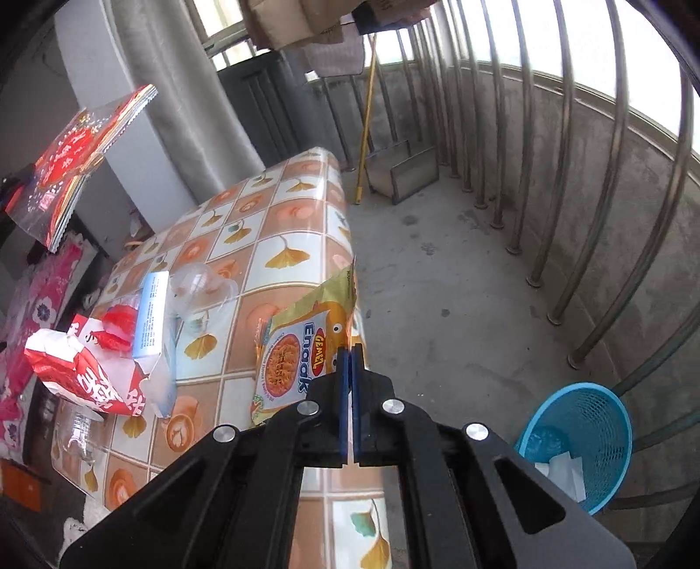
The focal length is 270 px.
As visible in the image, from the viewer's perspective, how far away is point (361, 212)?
1.188 m

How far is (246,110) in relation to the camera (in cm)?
71.6

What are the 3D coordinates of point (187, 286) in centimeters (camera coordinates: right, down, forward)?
(-17.0, -0.2, 25.0)

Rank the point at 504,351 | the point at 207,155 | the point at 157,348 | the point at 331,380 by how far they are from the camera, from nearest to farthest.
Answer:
1. the point at 331,380
2. the point at 157,348
3. the point at 504,351
4. the point at 207,155

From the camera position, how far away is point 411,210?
1105 millimetres

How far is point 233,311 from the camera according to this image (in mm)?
269

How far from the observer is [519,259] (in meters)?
0.788

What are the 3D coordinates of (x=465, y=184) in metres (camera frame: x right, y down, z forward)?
(0.546, -0.483, 1.105)

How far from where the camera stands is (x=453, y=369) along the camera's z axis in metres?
0.636

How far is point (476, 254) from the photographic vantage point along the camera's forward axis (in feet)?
2.804

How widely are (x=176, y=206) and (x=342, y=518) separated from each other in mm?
1139

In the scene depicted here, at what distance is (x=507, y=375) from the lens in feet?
1.884

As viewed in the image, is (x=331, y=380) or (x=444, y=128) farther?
(x=444, y=128)

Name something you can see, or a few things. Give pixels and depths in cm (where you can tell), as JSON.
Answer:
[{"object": "yellow snack packet", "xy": [302, 350], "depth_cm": 14.6}, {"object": "orange-and-white checked tablecloth", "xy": [280, 245], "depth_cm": 32.5}, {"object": "blue basket", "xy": [586, 433]}]

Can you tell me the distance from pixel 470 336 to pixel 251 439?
715mm

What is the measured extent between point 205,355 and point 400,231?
0.916 metres

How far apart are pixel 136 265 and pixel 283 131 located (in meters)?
0.653

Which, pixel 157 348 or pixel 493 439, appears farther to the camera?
pixel 157 348
